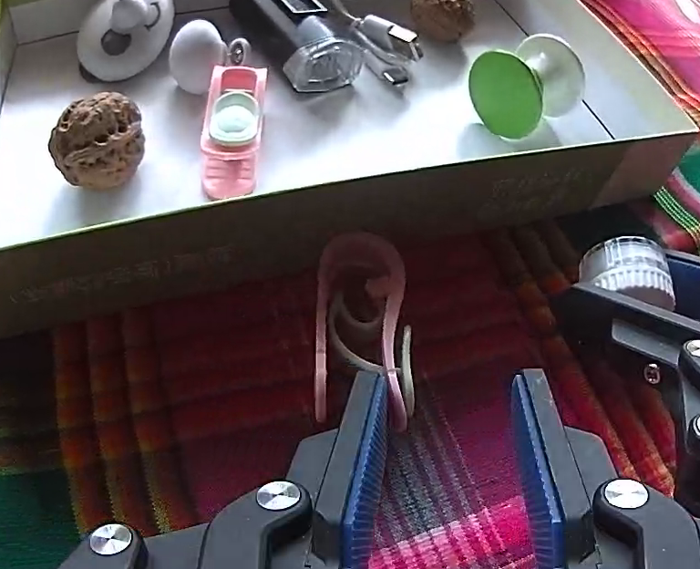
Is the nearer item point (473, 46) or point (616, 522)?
point (616, 522)

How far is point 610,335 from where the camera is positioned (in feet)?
0.407

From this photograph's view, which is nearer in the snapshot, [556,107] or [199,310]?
[199,310]

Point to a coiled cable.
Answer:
[388,45]

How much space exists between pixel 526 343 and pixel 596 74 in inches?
5.04

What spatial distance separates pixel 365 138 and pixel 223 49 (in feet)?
0.194

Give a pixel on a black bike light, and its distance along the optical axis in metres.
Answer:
(292, 25), 0.187 metres

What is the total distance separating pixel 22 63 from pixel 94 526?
0.181 meters

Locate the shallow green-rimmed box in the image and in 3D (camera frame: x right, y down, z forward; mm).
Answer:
(302,253), at (-12, -8, 145)

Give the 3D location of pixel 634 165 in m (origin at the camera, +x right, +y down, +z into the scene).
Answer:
(0.094, -0.039, 0.166)

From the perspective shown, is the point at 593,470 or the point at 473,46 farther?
the point at 473,46

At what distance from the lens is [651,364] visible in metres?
0.113

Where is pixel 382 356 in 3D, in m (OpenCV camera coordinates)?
(0.008, 0.017, 0.134)

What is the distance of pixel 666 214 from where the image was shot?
0.186 meters

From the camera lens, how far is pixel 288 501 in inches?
3.21

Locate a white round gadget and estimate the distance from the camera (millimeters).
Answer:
[127,25], 181 millimeters

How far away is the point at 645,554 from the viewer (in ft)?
0.201

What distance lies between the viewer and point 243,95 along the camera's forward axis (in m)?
0.160

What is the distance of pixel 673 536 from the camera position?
0.208ft

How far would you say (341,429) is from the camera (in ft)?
0.330

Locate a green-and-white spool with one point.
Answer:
(526, 85)

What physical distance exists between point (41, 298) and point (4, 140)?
0.276ft

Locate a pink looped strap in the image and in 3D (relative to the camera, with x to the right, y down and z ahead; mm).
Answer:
(361, 316), at (3, 8, 142)
